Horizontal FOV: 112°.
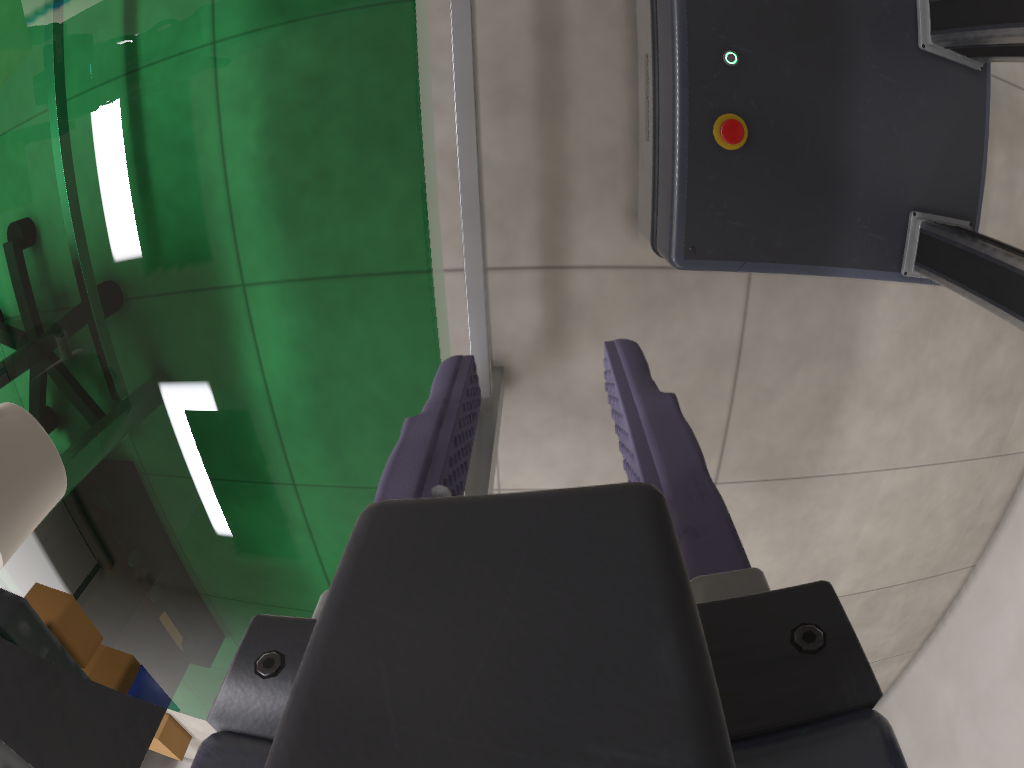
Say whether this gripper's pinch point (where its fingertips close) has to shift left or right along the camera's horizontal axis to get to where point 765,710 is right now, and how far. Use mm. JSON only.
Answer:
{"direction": "right", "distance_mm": 18}

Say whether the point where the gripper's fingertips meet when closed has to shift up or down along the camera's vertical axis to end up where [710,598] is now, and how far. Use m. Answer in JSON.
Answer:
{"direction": "down", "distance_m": 0.036}

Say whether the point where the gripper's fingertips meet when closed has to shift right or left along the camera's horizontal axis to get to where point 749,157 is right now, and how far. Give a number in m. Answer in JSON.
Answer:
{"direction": "right", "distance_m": 0.297}

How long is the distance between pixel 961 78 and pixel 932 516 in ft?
4.11

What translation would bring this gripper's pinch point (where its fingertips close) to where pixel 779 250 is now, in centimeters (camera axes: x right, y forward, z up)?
(35.7, 47.2, 17.9)

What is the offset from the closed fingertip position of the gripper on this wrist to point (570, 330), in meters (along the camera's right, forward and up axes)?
(0.101, 0.817, 0.097)

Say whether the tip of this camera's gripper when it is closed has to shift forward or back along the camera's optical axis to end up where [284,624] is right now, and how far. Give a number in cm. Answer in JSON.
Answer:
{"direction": "back", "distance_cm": 10.5}

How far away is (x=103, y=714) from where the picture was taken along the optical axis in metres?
0.92

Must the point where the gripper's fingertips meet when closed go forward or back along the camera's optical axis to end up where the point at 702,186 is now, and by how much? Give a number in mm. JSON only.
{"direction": "forward", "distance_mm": 442}

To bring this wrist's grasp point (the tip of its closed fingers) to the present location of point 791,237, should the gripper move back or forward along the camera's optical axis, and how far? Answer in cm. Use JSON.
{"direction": "forward", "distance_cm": 46.3}

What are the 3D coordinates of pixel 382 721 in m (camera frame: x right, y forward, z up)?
(-0.009, 0.029, -0.022)

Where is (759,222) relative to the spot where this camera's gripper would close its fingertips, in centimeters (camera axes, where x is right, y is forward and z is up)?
(32.1, 45.7, 21.1)

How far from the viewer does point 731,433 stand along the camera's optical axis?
1075 millimetres

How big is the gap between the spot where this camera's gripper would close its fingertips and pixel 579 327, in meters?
0.83

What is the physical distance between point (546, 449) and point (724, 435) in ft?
1.28

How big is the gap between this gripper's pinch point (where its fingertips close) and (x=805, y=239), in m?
0.64

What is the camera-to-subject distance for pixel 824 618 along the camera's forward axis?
0.05 m

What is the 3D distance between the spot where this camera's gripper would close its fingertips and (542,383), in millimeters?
872

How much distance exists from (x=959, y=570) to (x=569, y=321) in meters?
1.71

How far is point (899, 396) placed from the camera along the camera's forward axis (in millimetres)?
1016
